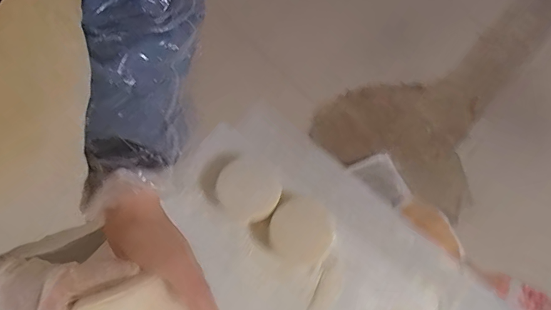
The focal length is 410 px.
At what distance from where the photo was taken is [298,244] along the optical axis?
1.423ft

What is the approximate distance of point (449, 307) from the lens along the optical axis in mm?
412

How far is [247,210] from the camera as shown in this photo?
441 mm

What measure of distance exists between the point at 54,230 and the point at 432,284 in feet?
1.172

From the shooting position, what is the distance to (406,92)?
1332 millimetres

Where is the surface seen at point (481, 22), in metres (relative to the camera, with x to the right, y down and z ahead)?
(0.691, -0.446, 1.367)

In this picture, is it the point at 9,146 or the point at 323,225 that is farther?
the point at 323,225

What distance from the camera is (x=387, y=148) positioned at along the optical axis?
4.100 ft

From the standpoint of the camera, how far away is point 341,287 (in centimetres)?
42.5

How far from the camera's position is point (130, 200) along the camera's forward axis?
0.966 ft

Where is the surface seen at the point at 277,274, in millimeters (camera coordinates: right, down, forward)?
(2, 125, 427)

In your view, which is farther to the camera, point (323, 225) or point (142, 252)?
point (323, 225)

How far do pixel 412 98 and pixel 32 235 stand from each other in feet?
3.970

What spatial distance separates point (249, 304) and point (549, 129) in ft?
4.348

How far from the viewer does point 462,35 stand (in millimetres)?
1378

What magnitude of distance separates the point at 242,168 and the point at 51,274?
8.56 inches

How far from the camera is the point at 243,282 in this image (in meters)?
0.422

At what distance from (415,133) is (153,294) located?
1.123 m

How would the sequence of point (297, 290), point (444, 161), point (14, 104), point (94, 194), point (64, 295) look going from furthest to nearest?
1. point (444, 161)
2. point (297, 290)
3. point (94, 194)
4. point (64, 295)
5. point (14, 104)

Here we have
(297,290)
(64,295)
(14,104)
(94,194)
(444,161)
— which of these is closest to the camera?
(14,104)

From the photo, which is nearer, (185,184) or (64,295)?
(64,295)

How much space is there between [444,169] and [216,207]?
3.124ft

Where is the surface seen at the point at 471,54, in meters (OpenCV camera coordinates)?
(0.638, -0.330, 1.331)
